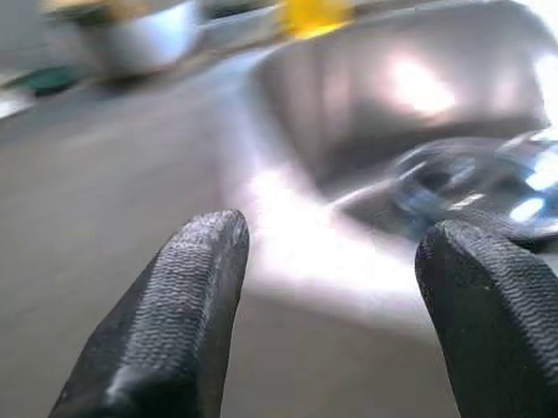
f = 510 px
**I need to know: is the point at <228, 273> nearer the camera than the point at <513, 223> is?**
yep

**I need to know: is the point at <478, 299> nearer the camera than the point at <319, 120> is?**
yep

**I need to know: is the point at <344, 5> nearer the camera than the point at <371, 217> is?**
nope

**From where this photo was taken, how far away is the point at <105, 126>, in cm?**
Roughly 39.2 cm.

